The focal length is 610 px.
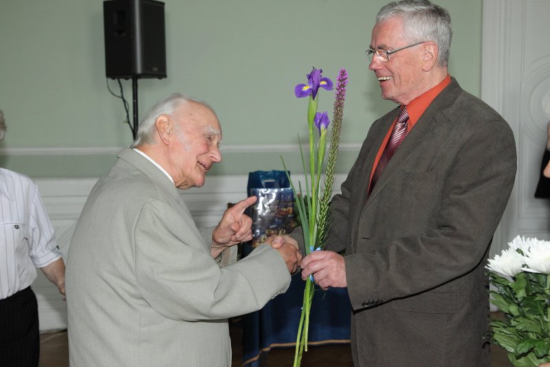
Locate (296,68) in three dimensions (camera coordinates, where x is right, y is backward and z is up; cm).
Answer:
(17, -476, 89)

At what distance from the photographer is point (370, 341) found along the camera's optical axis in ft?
6.53

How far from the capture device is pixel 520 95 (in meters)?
4.84

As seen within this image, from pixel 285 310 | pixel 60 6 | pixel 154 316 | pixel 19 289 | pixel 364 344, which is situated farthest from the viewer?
pixel 60 6

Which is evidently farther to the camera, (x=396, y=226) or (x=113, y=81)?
(x=113, y=81)

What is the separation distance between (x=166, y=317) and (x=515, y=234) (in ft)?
12.8

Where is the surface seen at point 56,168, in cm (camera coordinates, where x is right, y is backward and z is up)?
(-168, -470, 12)

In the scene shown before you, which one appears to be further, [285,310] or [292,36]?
[292,36]

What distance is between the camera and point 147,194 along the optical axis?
1.64 m

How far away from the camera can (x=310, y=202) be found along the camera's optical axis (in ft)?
7.20

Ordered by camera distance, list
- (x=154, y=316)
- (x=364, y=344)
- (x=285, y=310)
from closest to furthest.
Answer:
(x=154, y=316) → (x=364, y=344) → (x=285, y=310)

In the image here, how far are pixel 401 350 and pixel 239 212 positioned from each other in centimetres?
70

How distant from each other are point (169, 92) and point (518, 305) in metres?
3.73

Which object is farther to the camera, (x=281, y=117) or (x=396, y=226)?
(x=281, y=117)

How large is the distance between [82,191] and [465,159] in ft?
11.6

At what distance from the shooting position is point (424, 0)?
6.68 feet

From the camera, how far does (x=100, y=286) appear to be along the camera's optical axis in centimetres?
163

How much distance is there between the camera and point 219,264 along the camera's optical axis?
2.26 metres

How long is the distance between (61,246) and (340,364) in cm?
231

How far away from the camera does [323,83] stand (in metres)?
1.88

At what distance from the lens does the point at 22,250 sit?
2418 mm

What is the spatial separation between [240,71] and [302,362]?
2217 mm

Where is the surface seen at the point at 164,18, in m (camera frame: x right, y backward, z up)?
(-0.79, -4.38, 1.18)
